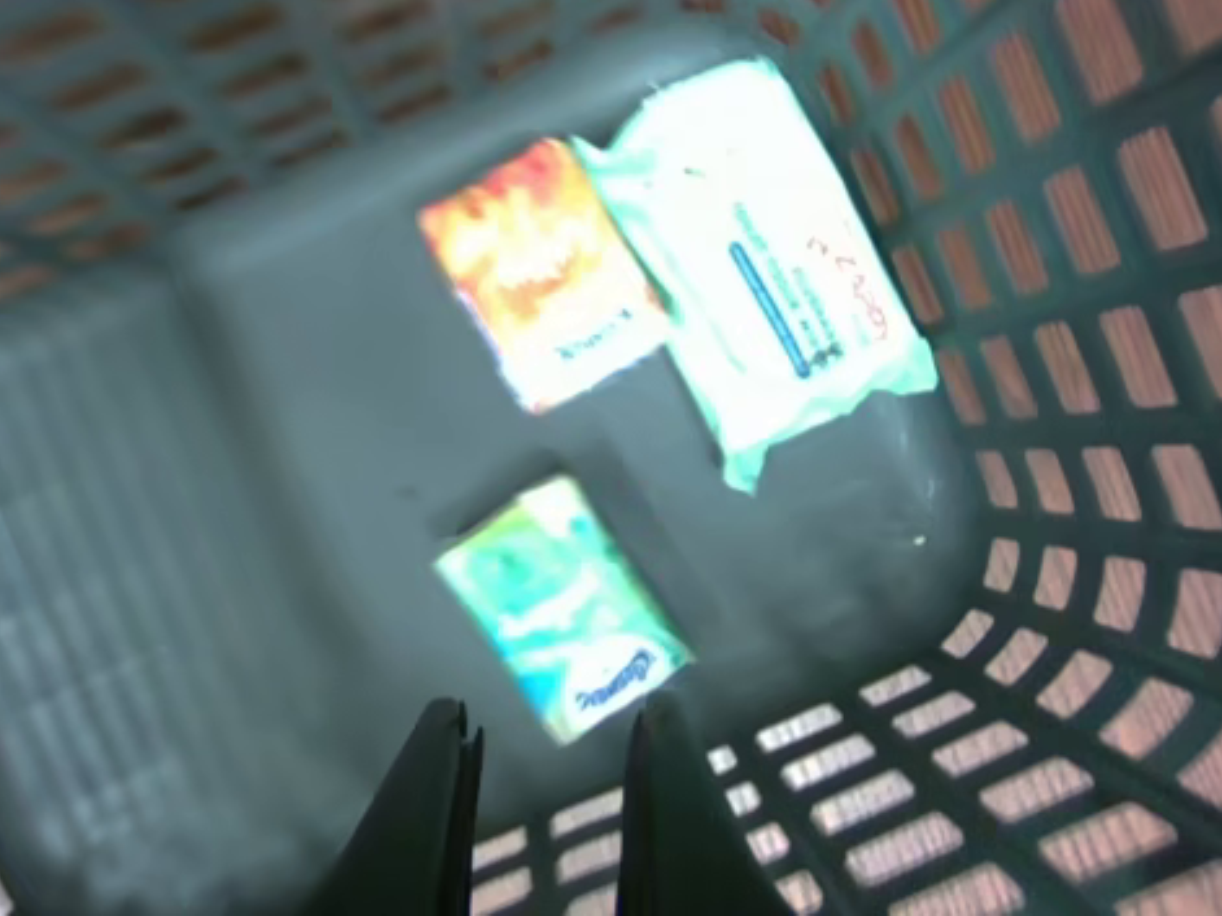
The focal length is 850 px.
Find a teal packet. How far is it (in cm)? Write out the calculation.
Position in the image: (540, 577)
Endpoints: (497, 513), (627, 703)
Size in pixels = √((627 − 497)² + (703 − 513)²) = 230 px
Actual size ≈ 7.4 cm
Distance from the camera = focal length × actual size / size in pixels = 850 × 7.4 / 230 = 27.3 cm
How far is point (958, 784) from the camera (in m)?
0.21
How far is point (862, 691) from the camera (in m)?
0.27
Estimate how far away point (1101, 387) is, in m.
0.21
